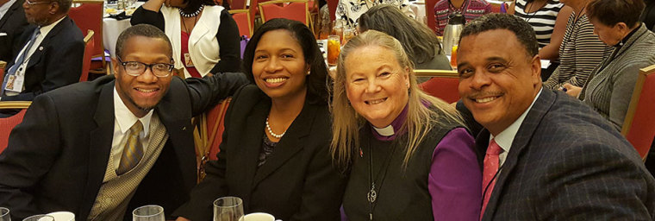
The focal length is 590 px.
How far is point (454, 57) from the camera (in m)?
3.955
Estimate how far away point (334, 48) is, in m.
4.133
